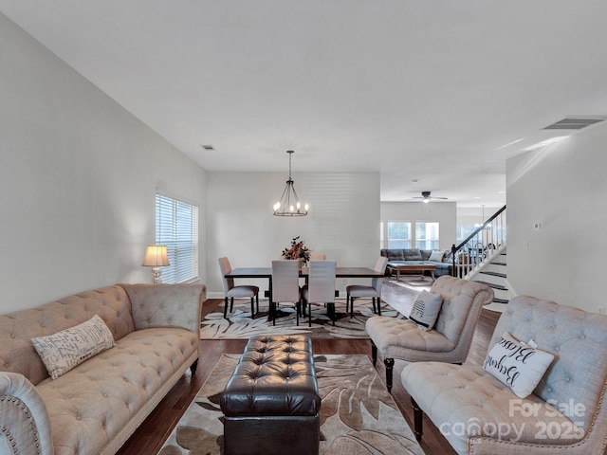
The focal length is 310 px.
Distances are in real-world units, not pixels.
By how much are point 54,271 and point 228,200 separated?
4385 millimetres

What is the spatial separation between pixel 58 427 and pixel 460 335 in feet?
9.02

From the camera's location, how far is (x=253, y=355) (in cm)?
235

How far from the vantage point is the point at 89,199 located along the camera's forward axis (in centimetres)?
288

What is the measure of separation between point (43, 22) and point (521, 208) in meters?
6.41

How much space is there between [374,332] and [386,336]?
0.92ft

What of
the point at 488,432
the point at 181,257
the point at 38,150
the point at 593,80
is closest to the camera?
the point at 488,432

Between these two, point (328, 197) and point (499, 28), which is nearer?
point (499, 28)

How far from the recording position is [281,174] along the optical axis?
266 inches

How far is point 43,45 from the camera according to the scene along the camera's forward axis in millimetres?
2322

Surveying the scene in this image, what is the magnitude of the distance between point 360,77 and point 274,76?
0.76 metres

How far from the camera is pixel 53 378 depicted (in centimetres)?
187

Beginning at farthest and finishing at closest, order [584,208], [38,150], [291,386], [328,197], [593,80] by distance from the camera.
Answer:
[328,197] → [584,208] → [593,80] → [38,150] → [291,386]

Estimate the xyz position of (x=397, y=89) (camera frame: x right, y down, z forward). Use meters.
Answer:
(0.91, -1.32, 2.98)

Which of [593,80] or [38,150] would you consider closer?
[38,150]

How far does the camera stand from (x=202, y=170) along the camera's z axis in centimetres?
642

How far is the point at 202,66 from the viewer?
257cm

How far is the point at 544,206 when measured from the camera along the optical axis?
15.7 feet

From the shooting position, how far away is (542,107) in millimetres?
3363

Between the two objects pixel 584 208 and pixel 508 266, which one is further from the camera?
pixel 508 266

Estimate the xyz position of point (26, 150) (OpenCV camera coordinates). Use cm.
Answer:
(-195, -54, 218)

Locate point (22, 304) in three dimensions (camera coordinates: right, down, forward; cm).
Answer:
(-195, 54, 216)

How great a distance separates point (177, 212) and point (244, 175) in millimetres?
1917
